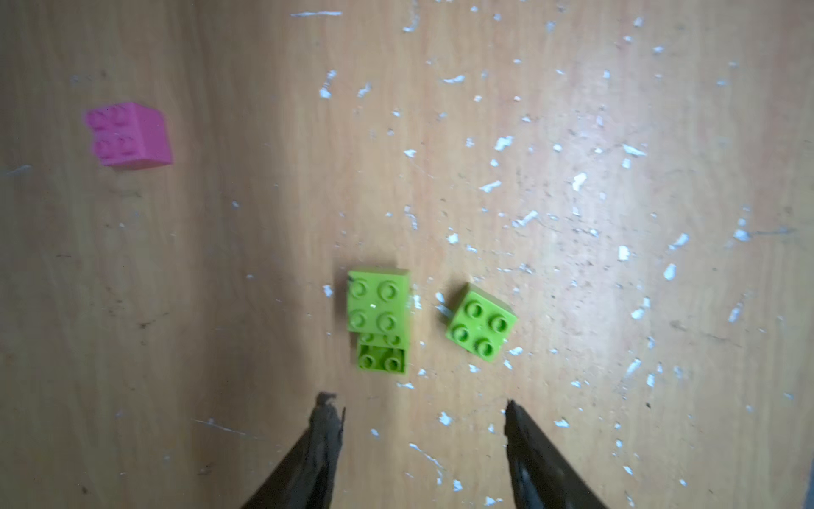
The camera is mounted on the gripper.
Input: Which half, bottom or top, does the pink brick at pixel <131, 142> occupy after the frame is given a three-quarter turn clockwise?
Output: bottom
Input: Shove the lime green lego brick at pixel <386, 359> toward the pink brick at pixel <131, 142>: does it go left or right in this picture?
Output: left
